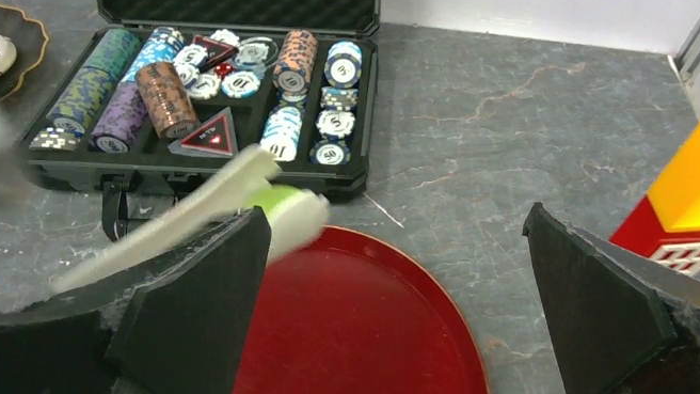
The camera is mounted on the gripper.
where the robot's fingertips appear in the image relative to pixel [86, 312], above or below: Above.
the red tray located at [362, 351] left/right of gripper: Left.
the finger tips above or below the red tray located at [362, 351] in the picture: Above.
